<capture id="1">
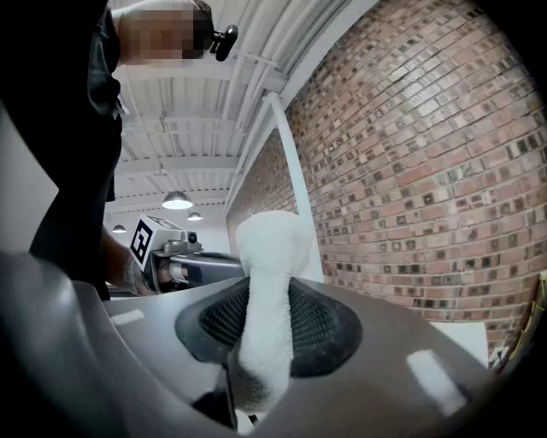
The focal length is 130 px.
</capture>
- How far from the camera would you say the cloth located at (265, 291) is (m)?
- 0.09 m.
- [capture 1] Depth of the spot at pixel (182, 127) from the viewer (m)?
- 1.42 m.
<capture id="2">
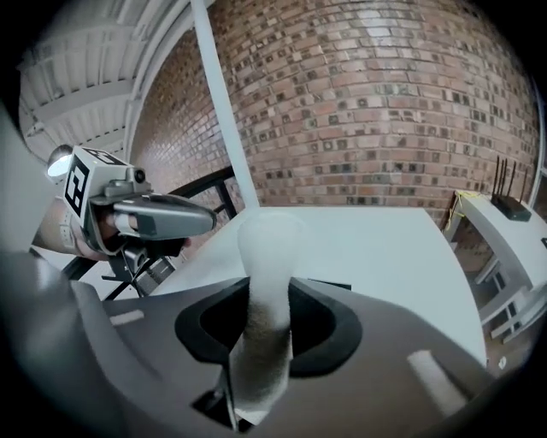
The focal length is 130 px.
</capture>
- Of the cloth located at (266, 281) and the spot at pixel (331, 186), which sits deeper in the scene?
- The spot at pixel (331, 186).
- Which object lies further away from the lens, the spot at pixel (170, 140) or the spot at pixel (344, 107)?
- The spot at pixel (170, 140).
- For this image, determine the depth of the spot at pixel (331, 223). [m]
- 0.40 m.
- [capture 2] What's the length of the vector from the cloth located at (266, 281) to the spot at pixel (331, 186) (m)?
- 0.72 m.
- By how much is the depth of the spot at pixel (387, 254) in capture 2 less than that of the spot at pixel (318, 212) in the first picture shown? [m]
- 0.72 m.
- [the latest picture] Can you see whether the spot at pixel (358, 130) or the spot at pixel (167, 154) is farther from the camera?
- The spot at pixel (167, 154).
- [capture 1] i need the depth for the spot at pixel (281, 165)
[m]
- 1.35 m.
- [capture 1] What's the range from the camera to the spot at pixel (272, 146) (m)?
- 1.46 m.
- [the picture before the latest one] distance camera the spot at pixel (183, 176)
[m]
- 2.63 m.
